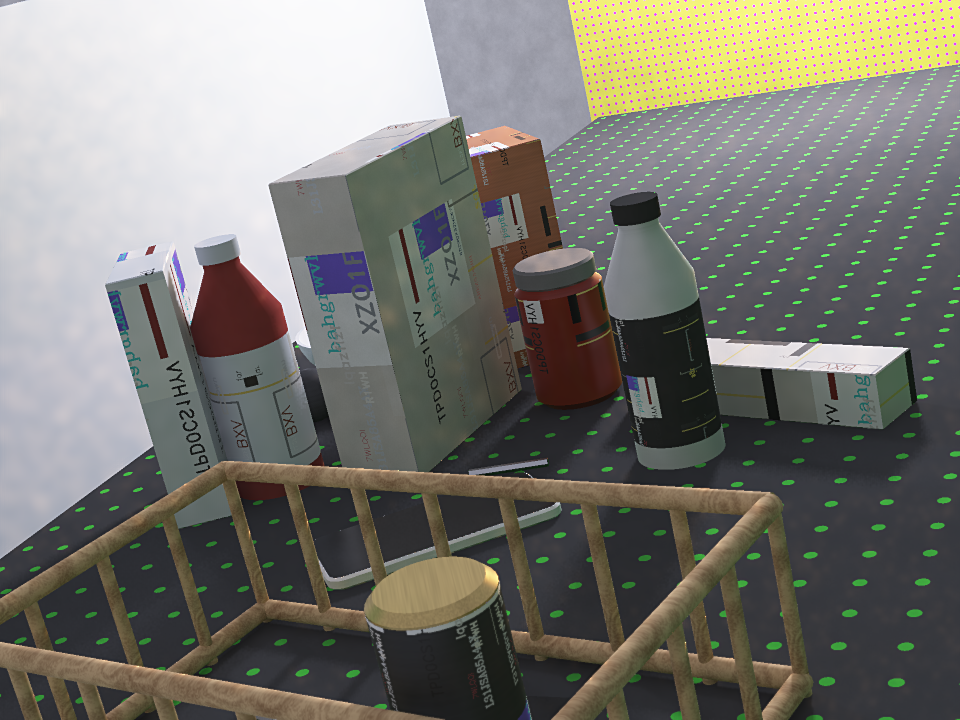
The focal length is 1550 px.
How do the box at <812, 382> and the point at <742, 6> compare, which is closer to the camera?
box at <812, 382>

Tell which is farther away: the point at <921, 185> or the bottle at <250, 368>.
point at <921, 185>

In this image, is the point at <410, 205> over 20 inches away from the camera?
Yes

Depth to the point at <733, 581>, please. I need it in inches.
25.5

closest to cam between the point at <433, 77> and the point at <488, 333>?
point at <488, 333>

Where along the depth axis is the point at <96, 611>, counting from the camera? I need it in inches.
38.4

